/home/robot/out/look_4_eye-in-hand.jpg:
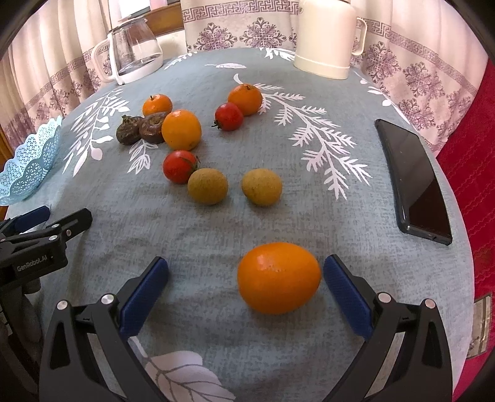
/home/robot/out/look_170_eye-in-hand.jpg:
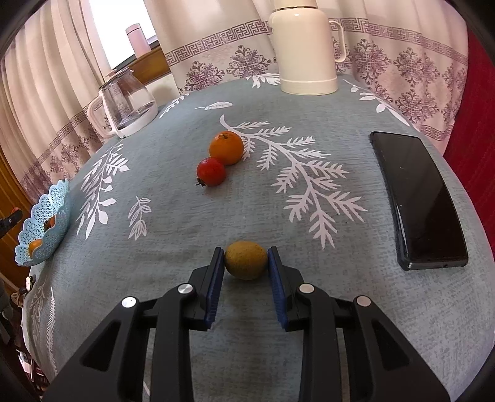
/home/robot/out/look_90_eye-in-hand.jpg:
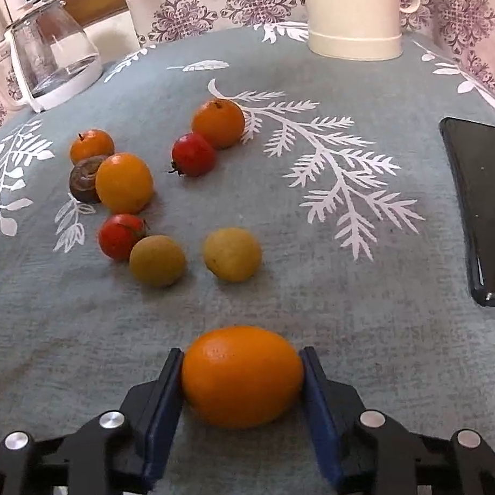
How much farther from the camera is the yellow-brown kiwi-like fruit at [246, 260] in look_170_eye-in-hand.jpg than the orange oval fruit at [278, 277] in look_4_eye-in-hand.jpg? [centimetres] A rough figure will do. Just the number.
3
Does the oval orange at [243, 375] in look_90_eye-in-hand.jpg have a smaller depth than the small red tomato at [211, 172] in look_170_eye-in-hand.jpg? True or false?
true
